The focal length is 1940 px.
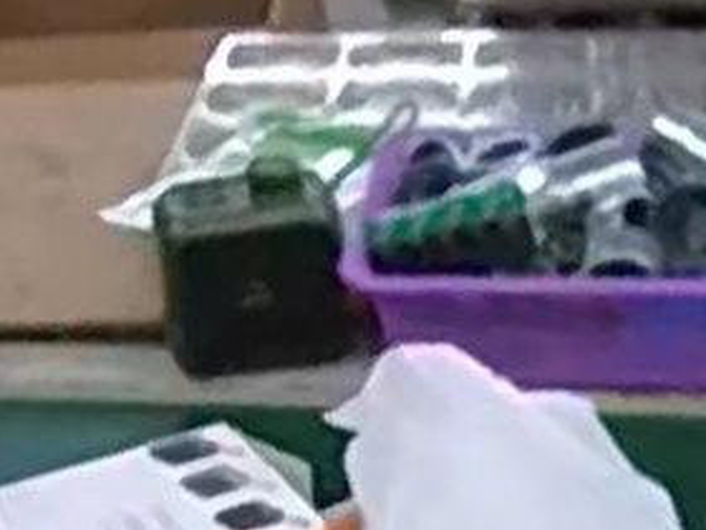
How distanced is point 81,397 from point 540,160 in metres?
0.26

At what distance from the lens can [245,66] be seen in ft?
4.56

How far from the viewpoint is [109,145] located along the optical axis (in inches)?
49.66

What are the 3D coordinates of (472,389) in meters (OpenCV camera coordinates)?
(0.049, 0.051, 0.804)

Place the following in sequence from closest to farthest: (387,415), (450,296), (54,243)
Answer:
(387,415), (450,296), (54,243)

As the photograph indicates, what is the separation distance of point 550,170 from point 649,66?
411mm

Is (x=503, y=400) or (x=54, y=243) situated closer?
(x=503, y=400)

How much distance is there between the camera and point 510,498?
729 millimetres

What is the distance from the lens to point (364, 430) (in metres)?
0.79

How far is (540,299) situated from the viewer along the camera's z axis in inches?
35.16

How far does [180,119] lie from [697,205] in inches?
17.14

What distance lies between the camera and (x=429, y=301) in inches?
35.35

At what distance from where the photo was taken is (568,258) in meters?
0.91

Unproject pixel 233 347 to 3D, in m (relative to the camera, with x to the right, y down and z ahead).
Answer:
(-0.060, 0.041, 0.972)

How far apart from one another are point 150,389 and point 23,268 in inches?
8.85

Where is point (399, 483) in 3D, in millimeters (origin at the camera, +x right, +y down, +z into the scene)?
(18, 84, 750)

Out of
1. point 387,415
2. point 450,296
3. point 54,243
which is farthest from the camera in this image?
point 54,243

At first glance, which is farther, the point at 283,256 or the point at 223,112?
the point at 223,112

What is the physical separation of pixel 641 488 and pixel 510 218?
15.9 centimetres

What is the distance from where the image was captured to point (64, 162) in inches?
49.56

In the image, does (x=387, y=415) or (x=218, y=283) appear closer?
(x=387, y=415)

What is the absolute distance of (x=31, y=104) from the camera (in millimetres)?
1386

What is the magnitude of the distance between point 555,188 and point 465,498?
26.5cm
